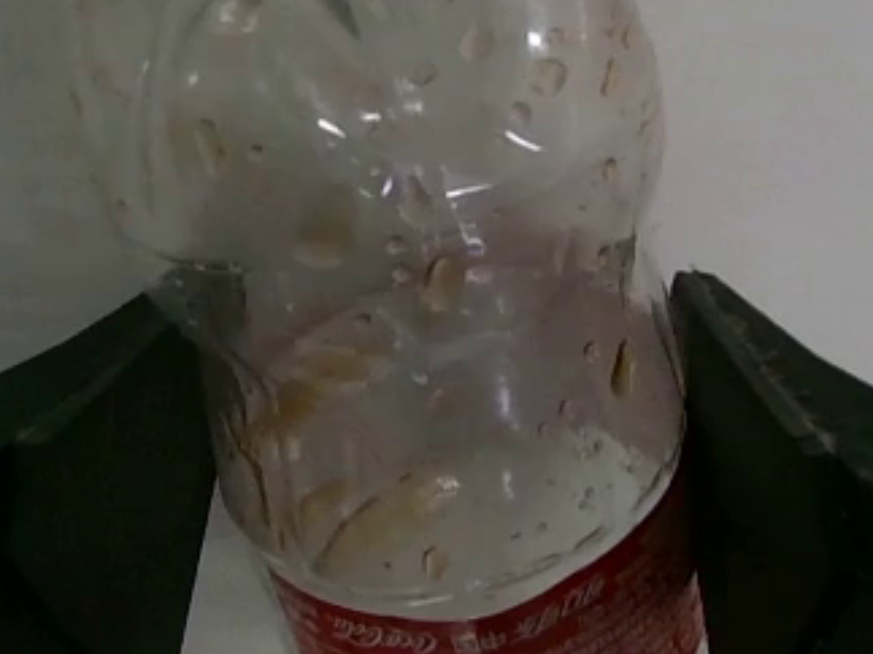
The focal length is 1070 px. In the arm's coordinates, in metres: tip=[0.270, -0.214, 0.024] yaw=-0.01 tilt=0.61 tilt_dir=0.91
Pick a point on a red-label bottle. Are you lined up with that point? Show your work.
Red-label bottle: at (417, 298)
Going straight down, the gripper lands at: (452, 291)
Offset right in the image ≈ -0.015 m
Offset up in the image ≈ 0.020 m
Image right, in the arm's axes = (cos(yaw), sin(yaw)) = (cos(-0.01), sin(-0.01)) = (1.000, -0.010)
Image up, in the arm's axes = (-sin(yaw), cos(yaw)) = (0.010, 1.000)
Move = offset right × image right + offset up × image up = -0.015 × (1.000, -0.010) + 0.020 × (0.010, 1.000) = (-0.015, 0.020) m
New position = tip + move = (0.270, -0.214) + (-0.015, 0.020) = (0.255, -0.194) m
Length of the move = √((-0.015)² + 0.020²) = 0.025 m
Lined up (within 0.02 m)? 0.025 ≥ 0.02, so no
